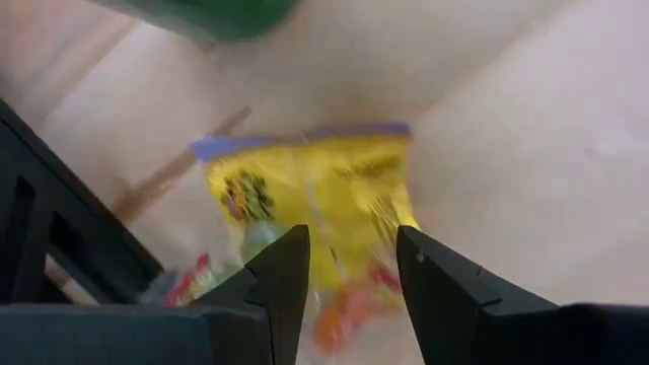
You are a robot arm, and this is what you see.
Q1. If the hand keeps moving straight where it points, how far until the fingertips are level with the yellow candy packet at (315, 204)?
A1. 1.8 cm

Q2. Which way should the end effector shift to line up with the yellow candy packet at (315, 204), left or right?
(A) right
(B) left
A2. B

